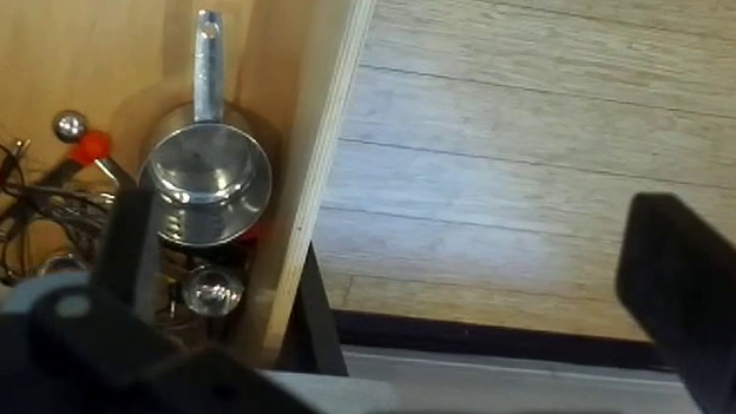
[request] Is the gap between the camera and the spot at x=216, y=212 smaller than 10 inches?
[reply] no
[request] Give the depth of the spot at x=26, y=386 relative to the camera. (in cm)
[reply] 10.8 centimeters
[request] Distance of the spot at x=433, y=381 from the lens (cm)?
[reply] 166.1 centimeters
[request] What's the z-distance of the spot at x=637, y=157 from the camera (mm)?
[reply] 1564 millimeters
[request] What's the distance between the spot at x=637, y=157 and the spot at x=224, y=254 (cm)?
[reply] 111.6 centimeters
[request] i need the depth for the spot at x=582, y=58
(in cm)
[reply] 143.5 centimeters
